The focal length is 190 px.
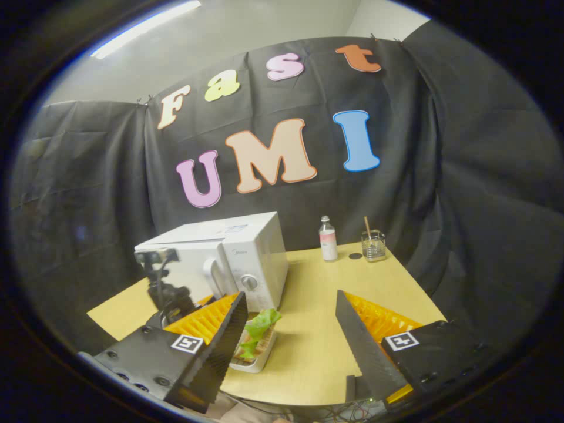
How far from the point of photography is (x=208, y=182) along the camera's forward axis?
33.90 inches

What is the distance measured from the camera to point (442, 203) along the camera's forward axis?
642 mm

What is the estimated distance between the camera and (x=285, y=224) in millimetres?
820

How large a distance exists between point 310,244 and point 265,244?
0.42 meters

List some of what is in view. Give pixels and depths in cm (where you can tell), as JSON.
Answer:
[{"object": "white tray", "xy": [249, 367]}, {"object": "wooden table", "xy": [320, 305], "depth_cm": 41.2}, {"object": "small bottle", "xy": [327, 238], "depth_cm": 64.9}, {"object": "microwave", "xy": [256, 252], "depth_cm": 37.9}]

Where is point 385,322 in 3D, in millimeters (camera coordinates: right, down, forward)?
(61, 76, 82)

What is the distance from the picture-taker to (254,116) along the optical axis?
2.464 ft

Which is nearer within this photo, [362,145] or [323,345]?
[323,345]

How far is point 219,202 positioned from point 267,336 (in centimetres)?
73.8

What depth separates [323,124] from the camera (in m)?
0.70

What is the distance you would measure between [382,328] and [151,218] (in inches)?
51.46

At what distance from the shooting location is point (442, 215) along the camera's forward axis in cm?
64.7

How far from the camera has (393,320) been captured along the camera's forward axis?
0.265 feet

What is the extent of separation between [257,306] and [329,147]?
27.15 inches

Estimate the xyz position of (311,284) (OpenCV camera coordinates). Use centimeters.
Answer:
(8.5, 25.0, 52.6)

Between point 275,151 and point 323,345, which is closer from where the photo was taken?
point 323,345

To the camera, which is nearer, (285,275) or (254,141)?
(285,275)

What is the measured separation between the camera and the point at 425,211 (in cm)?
68.5
